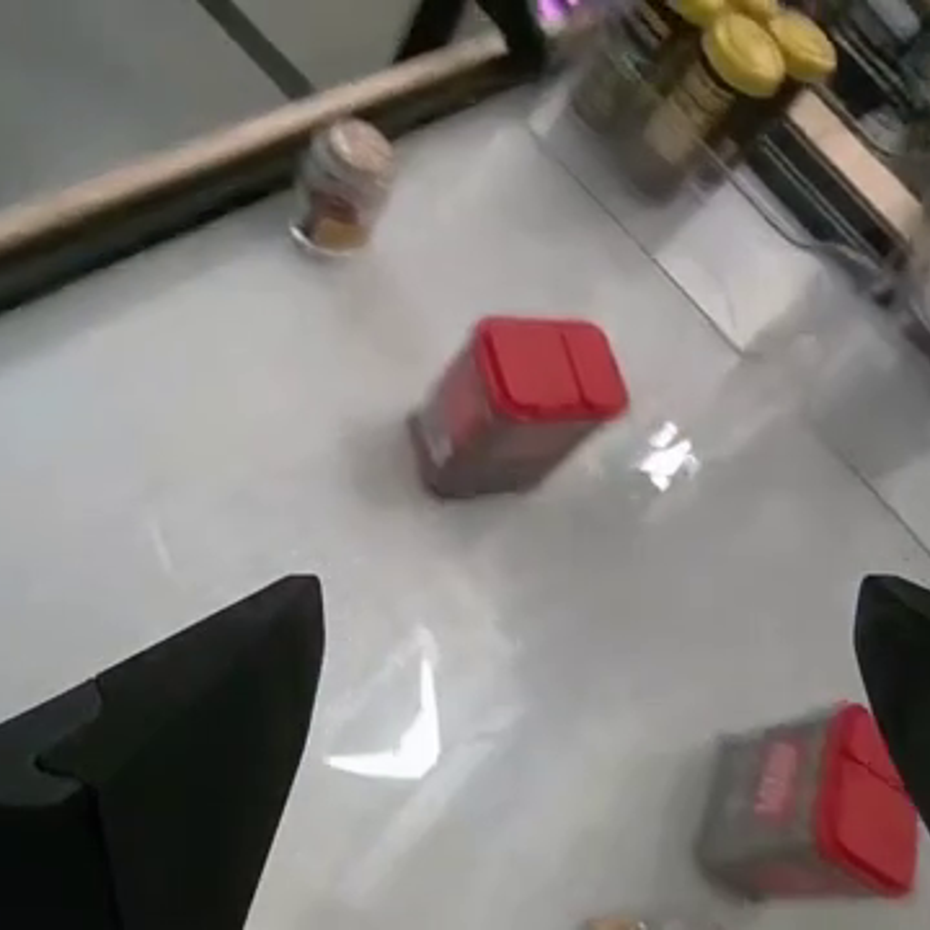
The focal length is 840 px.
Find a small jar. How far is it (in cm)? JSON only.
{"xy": [347, 169], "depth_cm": 37.6}
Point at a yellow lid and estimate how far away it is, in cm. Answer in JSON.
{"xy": [737, 47], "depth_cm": 47.9}
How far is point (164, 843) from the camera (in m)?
0.067
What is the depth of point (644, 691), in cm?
39.4
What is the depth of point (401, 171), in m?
0.469
